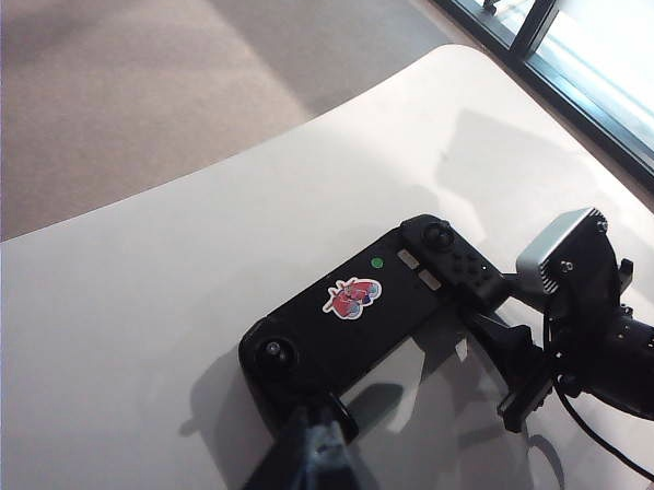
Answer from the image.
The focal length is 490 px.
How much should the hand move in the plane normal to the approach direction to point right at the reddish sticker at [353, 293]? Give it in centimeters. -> right: 0.2 cm; down: 16.0 cm
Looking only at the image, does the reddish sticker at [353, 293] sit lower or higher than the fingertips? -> higher
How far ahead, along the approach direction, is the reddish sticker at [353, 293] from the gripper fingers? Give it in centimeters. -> about 26.0 cm
